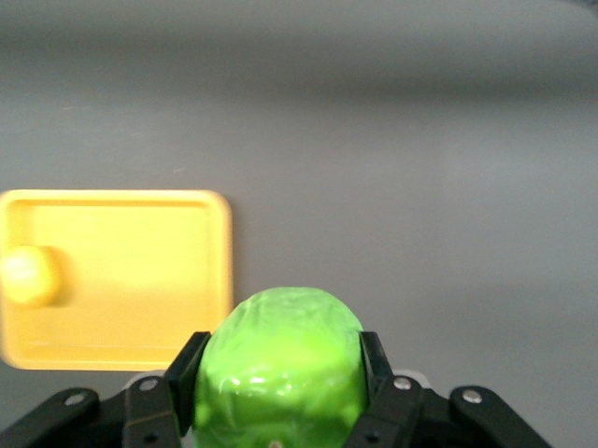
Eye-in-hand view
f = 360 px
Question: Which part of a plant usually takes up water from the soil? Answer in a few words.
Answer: The roots

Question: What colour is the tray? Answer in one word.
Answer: Yellow

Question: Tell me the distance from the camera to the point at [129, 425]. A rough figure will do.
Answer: The point at [129, 425] has a depth from the camera of 9 cm.

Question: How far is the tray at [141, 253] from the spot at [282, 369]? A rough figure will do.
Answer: In the real scene, the tray at [141, 253] and the spot at [282, 369] are separated by 48 cm, point to point.

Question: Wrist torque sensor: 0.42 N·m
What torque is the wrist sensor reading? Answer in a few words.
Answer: 0.42 N·m

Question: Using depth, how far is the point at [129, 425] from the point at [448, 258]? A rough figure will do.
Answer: The actual distance between the point at [129, 425] and the point at [448, 258] is close to 52 cm.

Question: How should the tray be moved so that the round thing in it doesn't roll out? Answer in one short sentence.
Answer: Keep it level and move it slowly.

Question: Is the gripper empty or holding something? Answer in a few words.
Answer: Holding a round green object

